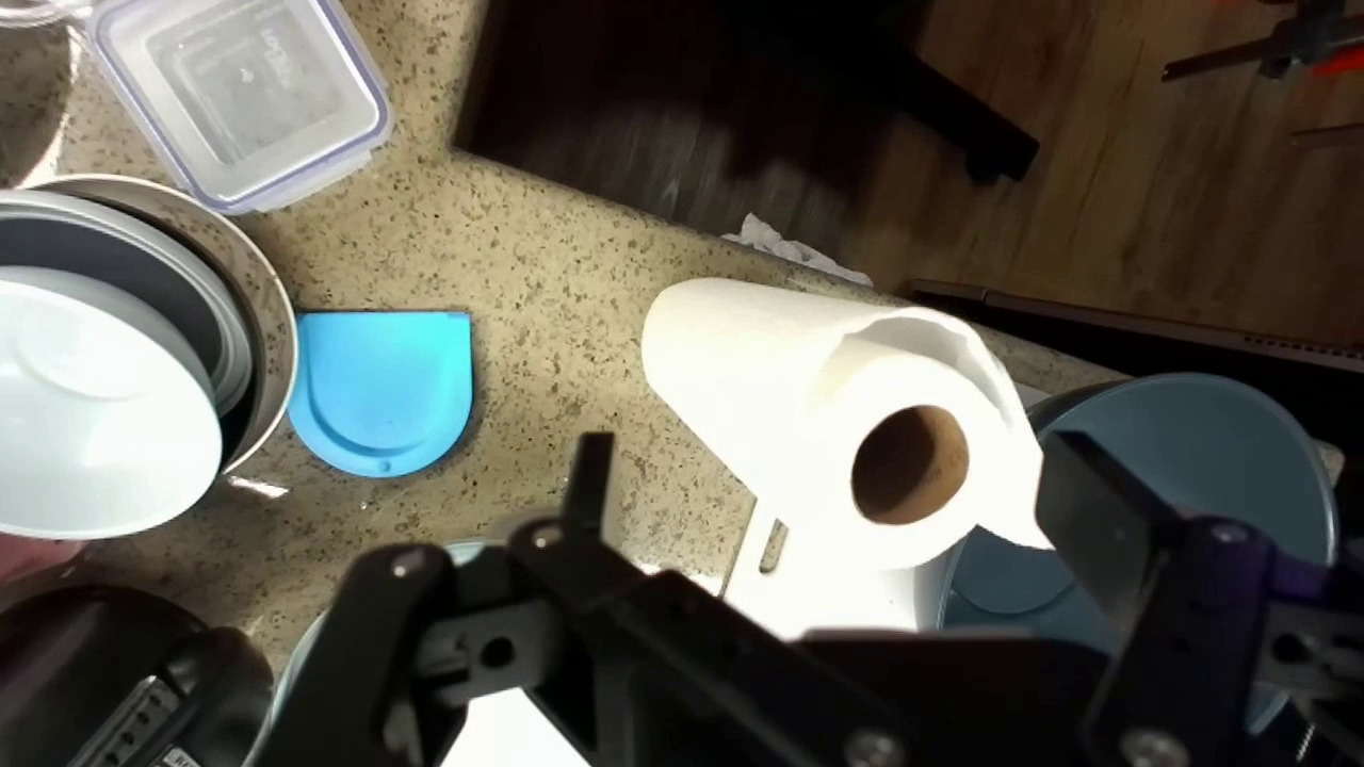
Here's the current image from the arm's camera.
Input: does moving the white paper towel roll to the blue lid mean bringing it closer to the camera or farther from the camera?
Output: farther
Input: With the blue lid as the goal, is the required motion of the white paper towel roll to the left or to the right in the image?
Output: left
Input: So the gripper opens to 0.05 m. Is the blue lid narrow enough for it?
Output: no
